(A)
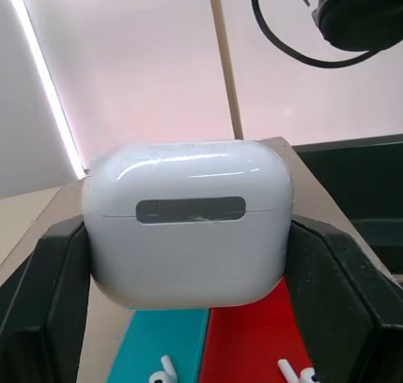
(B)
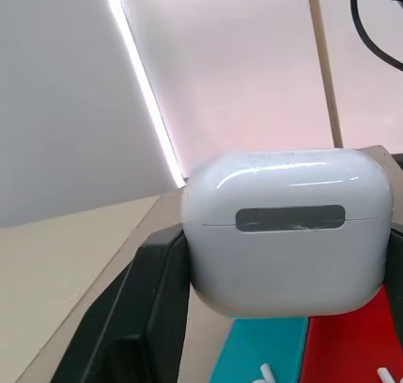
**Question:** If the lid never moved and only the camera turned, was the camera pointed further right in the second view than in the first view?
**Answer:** No.

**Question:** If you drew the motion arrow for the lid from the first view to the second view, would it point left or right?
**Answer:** Right.

